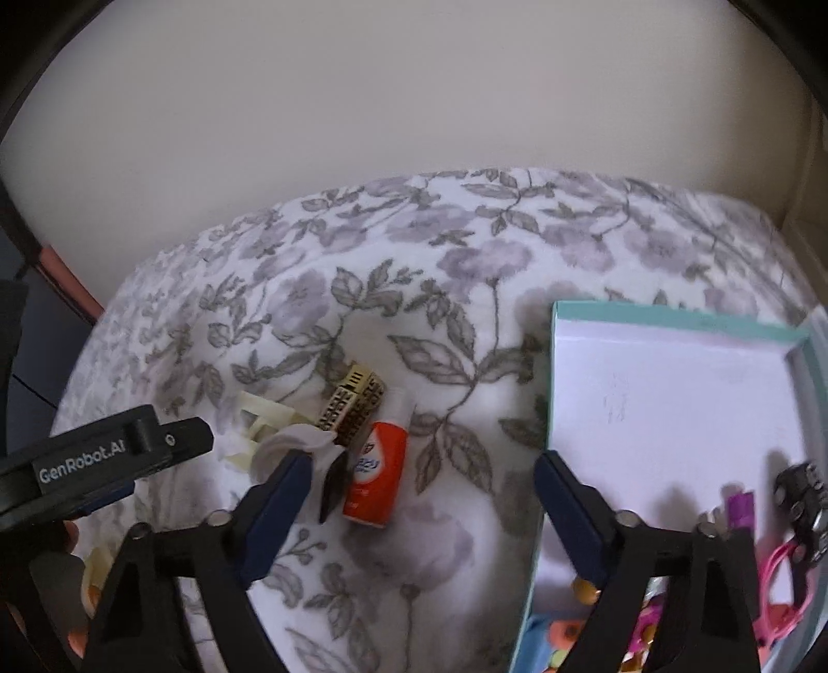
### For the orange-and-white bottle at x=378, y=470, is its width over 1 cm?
Yes

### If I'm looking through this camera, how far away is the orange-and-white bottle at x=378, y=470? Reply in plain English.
The orange-and-white bottle at x=378, y=470 lies at roughly 14.4 cm from the camera.

